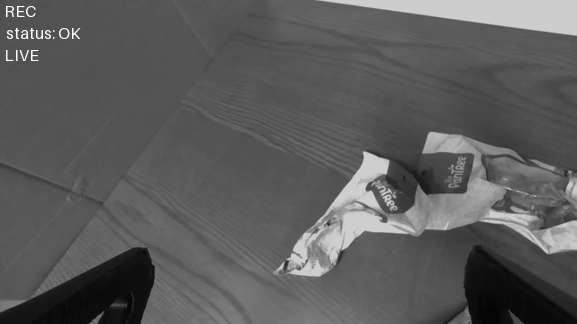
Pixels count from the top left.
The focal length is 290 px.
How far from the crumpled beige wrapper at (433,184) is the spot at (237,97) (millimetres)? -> My estimate is 390mm.
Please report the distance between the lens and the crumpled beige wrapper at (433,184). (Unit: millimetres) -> The depth is 374mm.
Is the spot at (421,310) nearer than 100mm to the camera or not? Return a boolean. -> false
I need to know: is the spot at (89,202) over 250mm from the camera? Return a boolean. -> true
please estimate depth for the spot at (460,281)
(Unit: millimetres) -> 347mm, roughly.
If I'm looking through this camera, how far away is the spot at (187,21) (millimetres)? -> Approximately 582mm.
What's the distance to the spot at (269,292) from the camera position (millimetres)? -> Approximately 406mm.
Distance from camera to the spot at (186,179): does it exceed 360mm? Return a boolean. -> true
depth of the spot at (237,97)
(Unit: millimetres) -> 585mm or so.
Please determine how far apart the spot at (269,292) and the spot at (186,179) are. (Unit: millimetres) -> Around 254mm.
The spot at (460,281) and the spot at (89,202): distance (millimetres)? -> Around 620mm, point to point.
